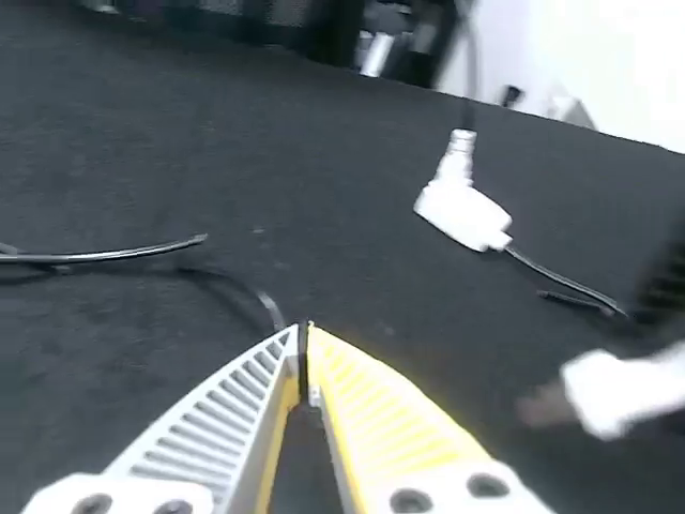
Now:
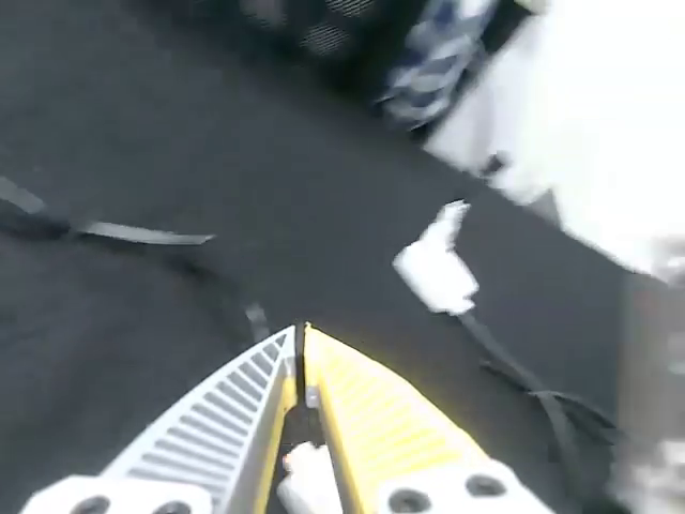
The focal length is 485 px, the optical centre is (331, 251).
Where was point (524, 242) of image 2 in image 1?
[557, 154]
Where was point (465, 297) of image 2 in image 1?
[502, 229]
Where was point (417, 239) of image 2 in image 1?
[434, 177]
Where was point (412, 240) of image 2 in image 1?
[429, 179]
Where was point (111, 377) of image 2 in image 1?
[129, 404]
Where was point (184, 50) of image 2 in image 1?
[142, 57]
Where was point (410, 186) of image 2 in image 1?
[414, 129]
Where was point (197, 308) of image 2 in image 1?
[208, 311]
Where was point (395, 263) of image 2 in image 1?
[416, 208]
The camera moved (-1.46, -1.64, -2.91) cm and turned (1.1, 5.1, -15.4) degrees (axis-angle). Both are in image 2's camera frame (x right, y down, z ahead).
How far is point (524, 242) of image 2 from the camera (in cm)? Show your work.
Match in image 1: (557, 154)
Lens distortion: small
With the camera's turn undone = (557, 154) rotated by (-1.1, -5.1, 15.4) degrees = (522, 222)
Shift in y = 222 - 242 = -20 px
Pixels from centre = 222 - 251 = -29 px
Depth = (focal length * move down - pixels from centre * move ahead) / shift = (485 * (-1.64) - (-29) * (-2.91)) / (-20) = (-795.4 - 84.39) / (-20) = -879.79 / (-20) = 44.0 cm
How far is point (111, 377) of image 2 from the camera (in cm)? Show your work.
Match in image 1: (129, 404)
Lens distortion: small
With the camera's turn undone = (129, 404) rotated by (-1.1, -5.1, 15.4) degrees = (38, 353)
Shift in x = 38 - 111 = -73 px
Pixels from centre = 38 - 331 = -293 px
Depth = (focal length * move right - pixels from centre * move ahead) / shift = (485 * (-1.46) - (-293) * (-2.91)) / (-73) = (-708.1 - 852.63) / (-73) = -1560.73 / (-73) = 21.4 cm
